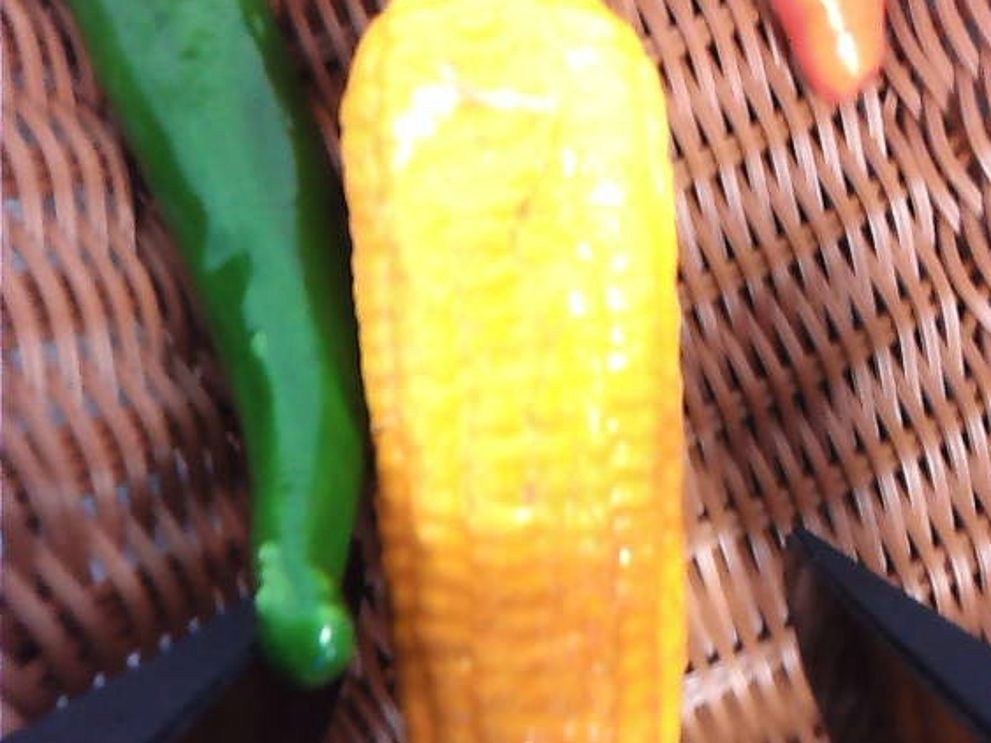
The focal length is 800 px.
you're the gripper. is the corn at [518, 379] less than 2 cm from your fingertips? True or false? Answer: False.
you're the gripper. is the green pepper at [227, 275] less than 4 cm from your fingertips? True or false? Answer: False.
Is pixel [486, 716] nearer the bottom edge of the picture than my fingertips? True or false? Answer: True.
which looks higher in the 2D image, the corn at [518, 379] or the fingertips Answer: The corn at [518, 379].
